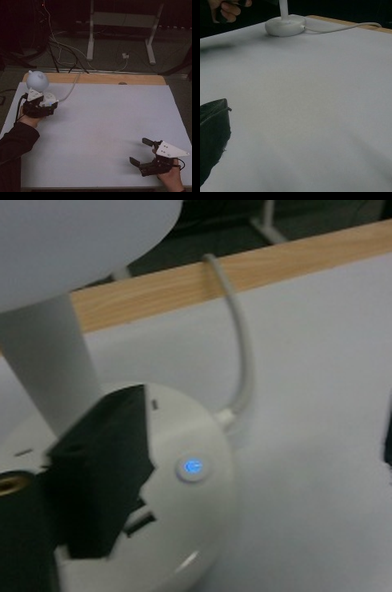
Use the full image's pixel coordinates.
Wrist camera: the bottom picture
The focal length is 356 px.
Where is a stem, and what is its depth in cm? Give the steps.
Location: (46, 369)
Edges: (18, 378), (82, 337)
Size in pixels = √((82 - 18)² + (378 - 337)²) = 76 px
Actual size ≈ 2.2 cm
Depth = focal length · actual size / size in pixels = 356 · 2.2 / 76 = 10.3 cm
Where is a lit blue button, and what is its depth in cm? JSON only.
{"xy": [190, 467], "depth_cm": 16.5}
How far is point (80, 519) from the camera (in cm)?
6.8
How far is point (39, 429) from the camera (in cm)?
17.5
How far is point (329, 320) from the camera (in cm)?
28.8
